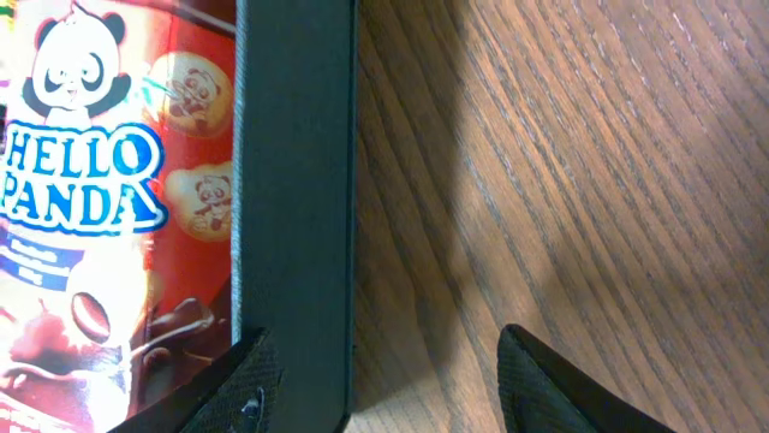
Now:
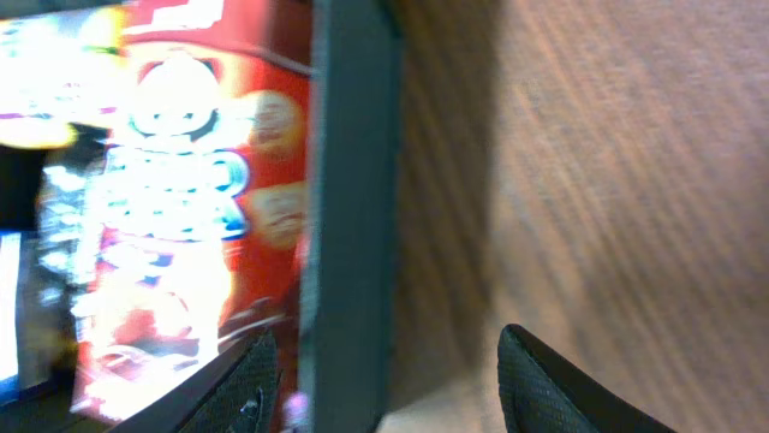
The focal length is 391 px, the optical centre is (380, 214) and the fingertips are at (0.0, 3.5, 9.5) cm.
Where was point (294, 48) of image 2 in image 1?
[216, 4]
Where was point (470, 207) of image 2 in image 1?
[434, 190]
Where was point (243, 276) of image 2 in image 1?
[161, 274]
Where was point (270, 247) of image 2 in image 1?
[195, 239]
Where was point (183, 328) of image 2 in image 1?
[98, 336]
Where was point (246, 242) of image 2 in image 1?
[162, 235]
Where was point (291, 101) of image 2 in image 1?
[213, 66]
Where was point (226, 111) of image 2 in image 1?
[133, 78]
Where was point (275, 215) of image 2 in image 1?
[200, 202]
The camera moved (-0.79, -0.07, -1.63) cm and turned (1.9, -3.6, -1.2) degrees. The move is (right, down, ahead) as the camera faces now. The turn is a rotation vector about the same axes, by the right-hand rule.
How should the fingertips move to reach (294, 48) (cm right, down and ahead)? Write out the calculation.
Same point in image 1: (216, 4)
Lens distortion: small
Corrected for the turn = (216, 4) rotated by (-1.9, 3.6, 1.2) degrees = (251, 22)
Parallax in x = 251 - 294 = -43 px
Pixels from centre = 251 - 380 = -129 px
Depth = (focal length * move right - pixels from centre * move ahead) / parallax = (391 * (-0.79) - (-129) * (-1.63)) / (-43) = (-308.89 - 210.27) / (-43) = -519.16 / (-43) = 12.1 cm
Right of the camera = (x - centre x) * depth / focal length = (294 - 380) * 12.1 / 391 = -2.7 cm
Down from the camera = (y - centre y) * depth / focal length = (48 - 214) * 12.1 / 391 = -5.1 cm
From the fingertips = (right, down, depth) - fingertips = (-2.7, -5.1, 12.1) - (0.0, 3.5, 9.5) = (-2.7, -8.6, 2.6) cm
If I closed now, would that point be between the fingertips? no
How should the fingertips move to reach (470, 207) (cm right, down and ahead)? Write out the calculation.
Same point in image 1: (434, 190)
Lens distortion: small
Corrected for the turn = (434, 190) rotated by (-1.9, 3.6, 1.2) degrees = (460, 204)
Parallax in x = 460 - 470 = -10 px
Pixels from centre = 460 - 380 = 80 px
Depth = (focal length * move right - pixels from centre * move ahead) / parallax = (391 * (-0.79) - 80 * (-1.63)) / (-10) = (-308.89 - (-130.4)) / (-10) = -178.49 / (-10) = 17.8 cm
Right of the camera = (x - centre x) * depth / focal length = (470 - 380) * 17.8 / 391 = 4.1 cm
Down from the camera = (y - centre y) * depth / focal length = (207 - 214) * 17.8 / 391 = -0.3 cm
From the fingertips = (right, down, depth) - fingertips = (4.1, -0.3, 17.8) - (0.0, 3.5, 9.5) = (4.1, -3.8, 8.3) cm
If I closed now, would that point be between the fingertips? no
